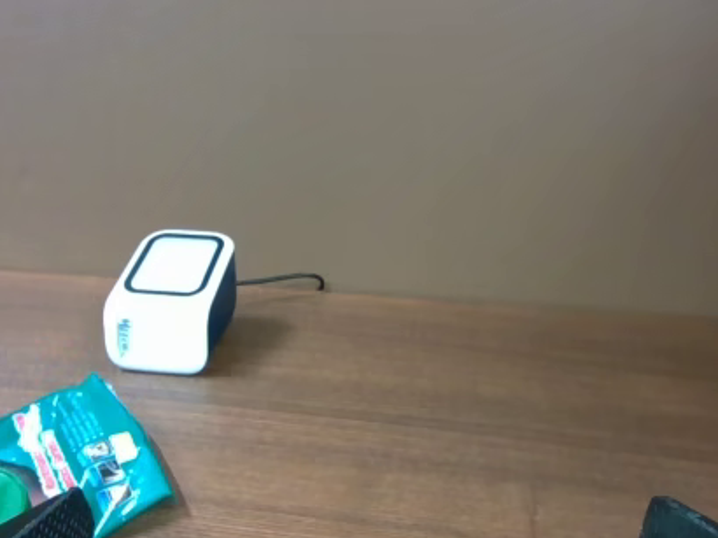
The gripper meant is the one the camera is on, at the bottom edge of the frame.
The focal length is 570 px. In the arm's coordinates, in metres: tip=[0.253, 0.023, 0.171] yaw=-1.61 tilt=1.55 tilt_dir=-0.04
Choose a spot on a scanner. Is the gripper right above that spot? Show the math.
Scanner: pixel (170, 304)
Going straight down, the gripper lands: below the picture
Offset right in the picture ~ -0.159 m
Offset up in the picture ~ 0.347 m
Picture right, in the arm's axes = (cos(yaw), sin(yaw)) = (cos(-1.61), sin(-1.61)) = (-0.039, -0.999)
Picture up, in the arm's axes = (-sin(yaw), cos(yaw)) = (0.999, -0.039)
Move = offset right * picture right + offset up * picture up = -0.159 * (-0.039, -0.999) + 0.347 * (0.999, -0.039) = (0.353, 0.145) m
New position = tip + move = (0.253, 0.023) + (0.353, 0.145) = (0.606, 0.168) m
Length of the move = sqrt(0.353**2 + 0.145**2) = 0.382 m
Lined up (within 0.02 m)? 0.382 >= 0.02, so no
